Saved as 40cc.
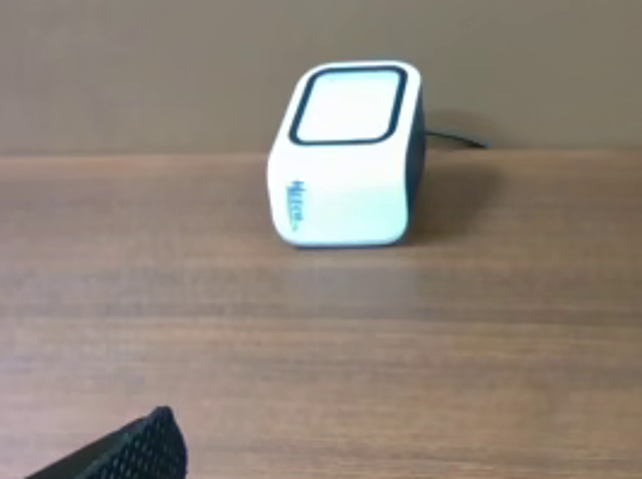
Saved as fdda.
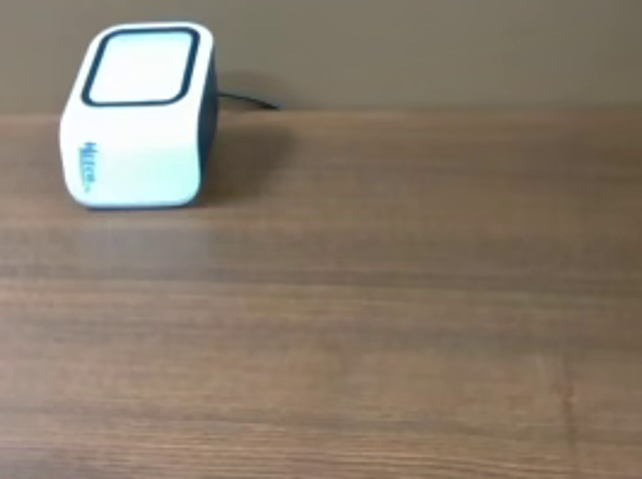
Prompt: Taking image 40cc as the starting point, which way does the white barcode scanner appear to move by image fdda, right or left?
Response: left

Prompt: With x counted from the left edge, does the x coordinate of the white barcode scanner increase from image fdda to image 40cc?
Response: yes

